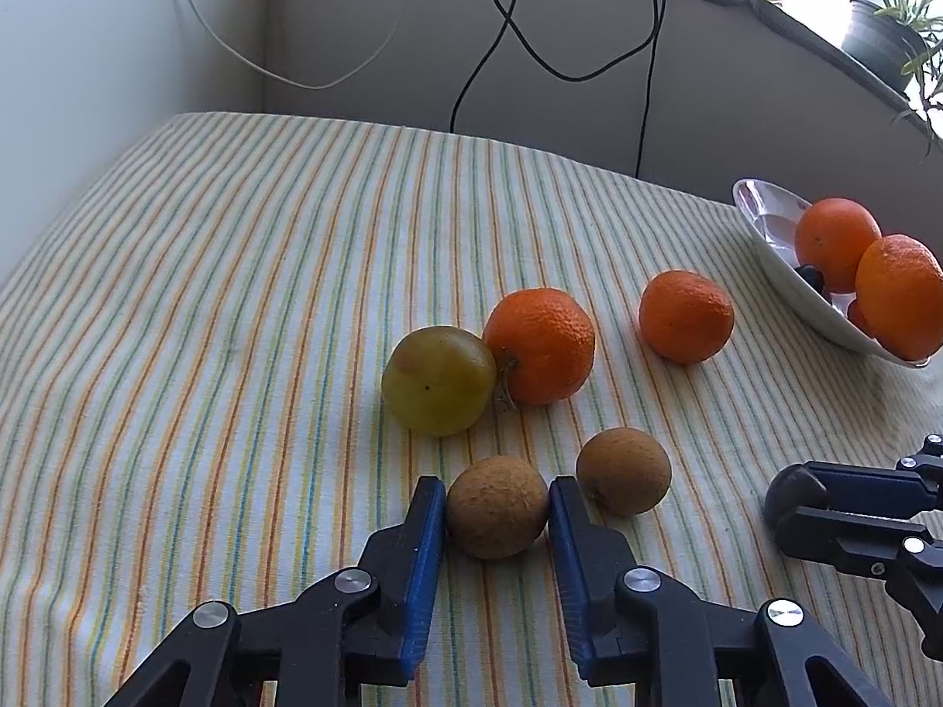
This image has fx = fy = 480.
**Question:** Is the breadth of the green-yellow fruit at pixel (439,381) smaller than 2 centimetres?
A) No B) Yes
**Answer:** A

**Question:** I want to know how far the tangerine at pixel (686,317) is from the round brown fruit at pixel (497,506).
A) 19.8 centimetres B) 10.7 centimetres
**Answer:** B

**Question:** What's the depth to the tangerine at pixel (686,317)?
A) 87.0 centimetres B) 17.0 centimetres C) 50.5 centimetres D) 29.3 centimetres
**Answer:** B

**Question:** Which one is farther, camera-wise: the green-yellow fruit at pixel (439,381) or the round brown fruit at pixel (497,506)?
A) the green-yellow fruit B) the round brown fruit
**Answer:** A

